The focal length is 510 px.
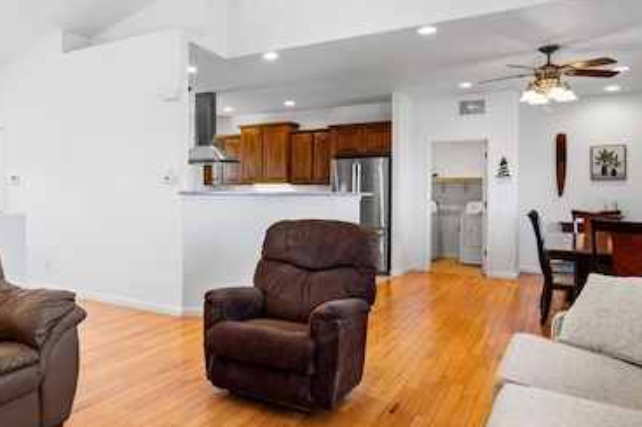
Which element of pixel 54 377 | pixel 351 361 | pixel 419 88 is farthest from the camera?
pixel 419 88

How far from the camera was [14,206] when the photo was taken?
19.1 feet

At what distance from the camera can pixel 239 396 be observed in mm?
2911

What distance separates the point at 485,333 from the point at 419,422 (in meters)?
1.96

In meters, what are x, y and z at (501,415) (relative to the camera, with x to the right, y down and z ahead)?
(0.59, 0.68, 1.86)

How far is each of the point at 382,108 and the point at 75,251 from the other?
5.00 m

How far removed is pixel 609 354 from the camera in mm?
2576

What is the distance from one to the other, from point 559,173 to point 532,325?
3910 millimetres

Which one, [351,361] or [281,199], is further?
[281,199]

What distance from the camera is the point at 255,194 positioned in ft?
16.6

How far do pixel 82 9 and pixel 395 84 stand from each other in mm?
3887

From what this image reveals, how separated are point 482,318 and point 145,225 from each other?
332 cm

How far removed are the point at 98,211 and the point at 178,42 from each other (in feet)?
6.43

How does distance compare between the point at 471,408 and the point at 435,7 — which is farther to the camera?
the point at 435,7

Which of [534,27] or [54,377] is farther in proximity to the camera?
[534,27]

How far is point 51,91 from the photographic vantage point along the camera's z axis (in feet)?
17.9

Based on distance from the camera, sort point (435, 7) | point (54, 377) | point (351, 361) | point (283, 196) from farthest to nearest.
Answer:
1. point (283, 196)
2. point (435, 7)
3. point (351, 361)
4. point (54, 377)

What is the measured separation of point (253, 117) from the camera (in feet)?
29.6

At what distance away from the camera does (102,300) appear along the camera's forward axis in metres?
5.10

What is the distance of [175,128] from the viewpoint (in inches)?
182

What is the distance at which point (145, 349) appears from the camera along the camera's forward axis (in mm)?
3689

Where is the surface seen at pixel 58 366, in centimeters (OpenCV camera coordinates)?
(-128, 75, 234)

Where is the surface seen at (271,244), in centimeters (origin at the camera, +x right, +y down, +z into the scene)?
(-35, 21, 346)
